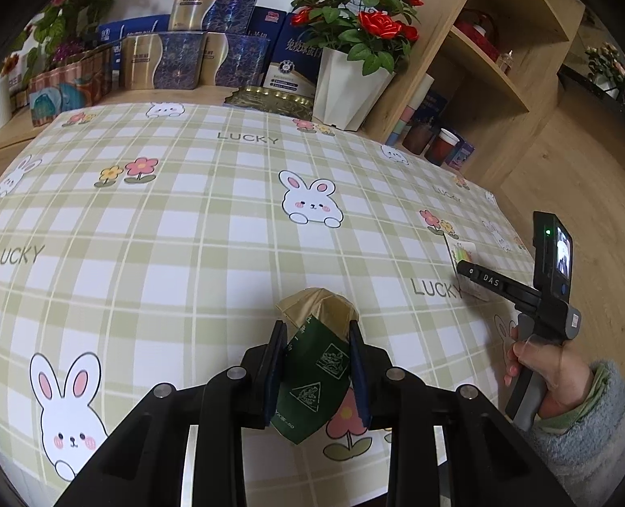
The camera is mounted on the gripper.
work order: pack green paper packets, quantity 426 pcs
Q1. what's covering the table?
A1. a green and white checked tablecloth

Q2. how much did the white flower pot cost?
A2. can't tell from the photo

Q3. What's farther from the viewpoint: the spot at pixel (134, 115) or the spot at pixel (156, 351)?
A3. The spot at pixel (134, 115)

Q4. Of the spot at pixel (118, 137) and the spot at pixel (456, 132), which is a longer way from the camera?
A4. The spot at pixel (456, 132)

Q5. If I'm looking through this camera, how far away is the green-and-gold wrapper @ (314, 382)? [meters]
A5. 0.100 meters

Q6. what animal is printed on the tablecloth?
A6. rabbit

Q7. Estimate the distance that separates the green-and-gold wrapper @ (314, 382) and the spot at pixel (456, 132). [meters]
A7. 0.967 meters

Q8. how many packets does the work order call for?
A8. 426 pcs

